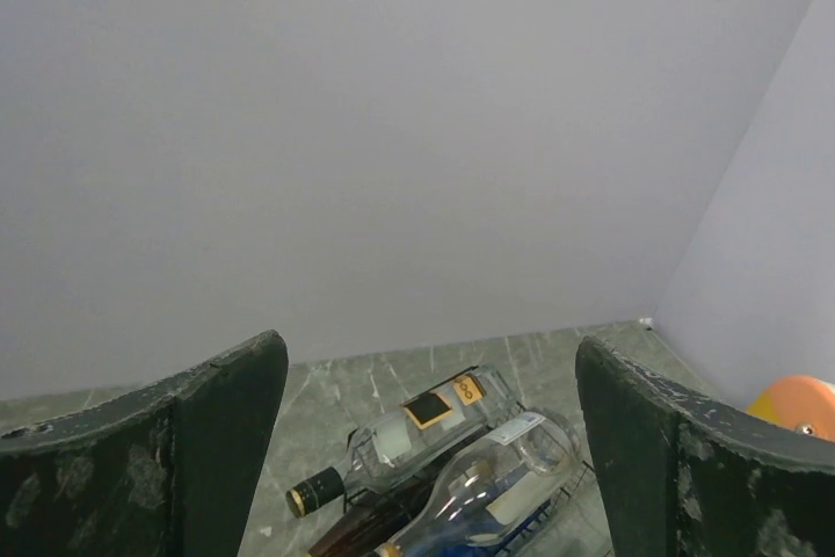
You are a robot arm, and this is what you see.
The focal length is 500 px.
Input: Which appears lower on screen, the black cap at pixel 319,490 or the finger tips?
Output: the black cap at pixel 319,490
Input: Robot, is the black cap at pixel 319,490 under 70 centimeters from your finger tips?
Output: yes
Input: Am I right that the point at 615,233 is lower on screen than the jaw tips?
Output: no
